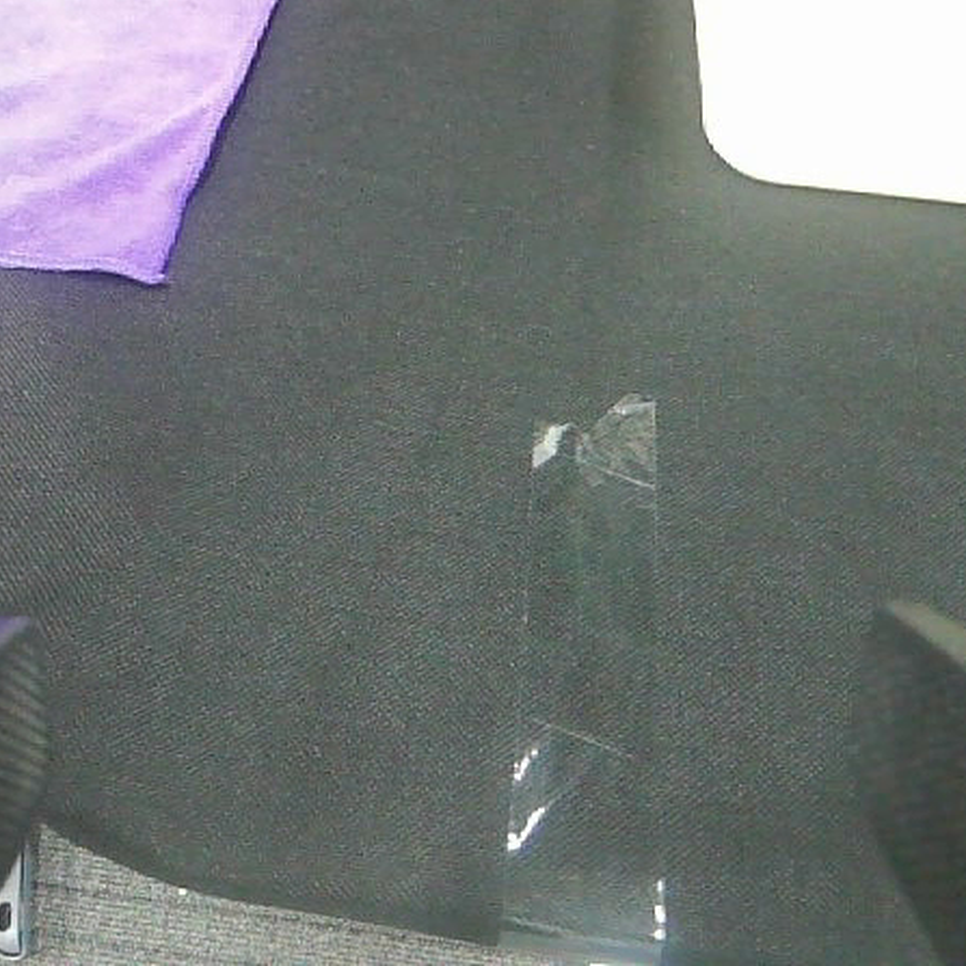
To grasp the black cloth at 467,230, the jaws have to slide right.
